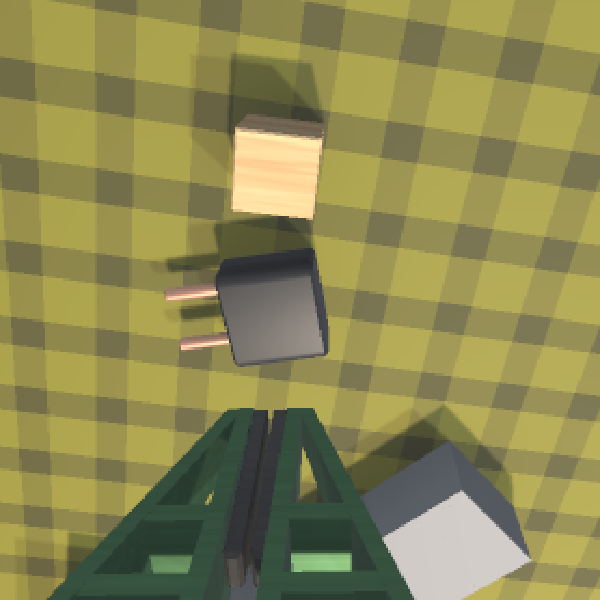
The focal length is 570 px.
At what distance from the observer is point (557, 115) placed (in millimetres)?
167

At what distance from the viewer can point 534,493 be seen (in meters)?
0.238

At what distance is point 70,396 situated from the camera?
23.0cm

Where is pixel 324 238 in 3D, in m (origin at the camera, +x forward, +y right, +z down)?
(0.192, 0.009, -0.022)

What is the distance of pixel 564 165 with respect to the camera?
0.174 metres

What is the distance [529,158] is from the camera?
0.569ft

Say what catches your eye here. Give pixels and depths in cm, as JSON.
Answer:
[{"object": "cube", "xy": [277, 165], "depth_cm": 15.7}, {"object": "charger", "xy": [266, 307], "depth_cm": 18.5}, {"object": "block", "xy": [426, 536], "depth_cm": 21.7}]

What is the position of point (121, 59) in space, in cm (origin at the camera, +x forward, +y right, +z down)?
(17.0, -5.2, -7.3)

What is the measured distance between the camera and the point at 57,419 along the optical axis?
235mm

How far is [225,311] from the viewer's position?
7.35 inches

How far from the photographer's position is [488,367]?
0.211 meters
